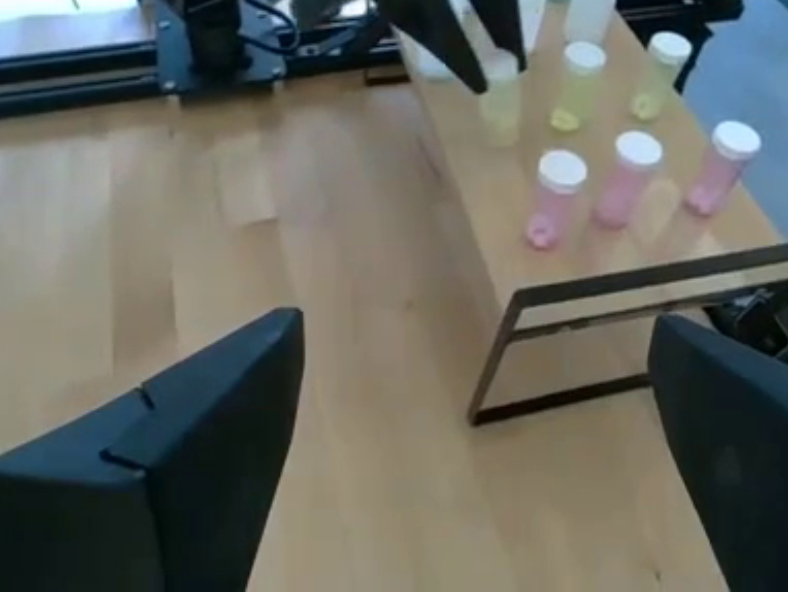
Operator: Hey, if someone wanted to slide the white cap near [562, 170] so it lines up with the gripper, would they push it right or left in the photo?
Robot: Left
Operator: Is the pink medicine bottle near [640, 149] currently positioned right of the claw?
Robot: Yes
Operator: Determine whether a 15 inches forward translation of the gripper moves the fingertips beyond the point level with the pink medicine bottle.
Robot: Yes
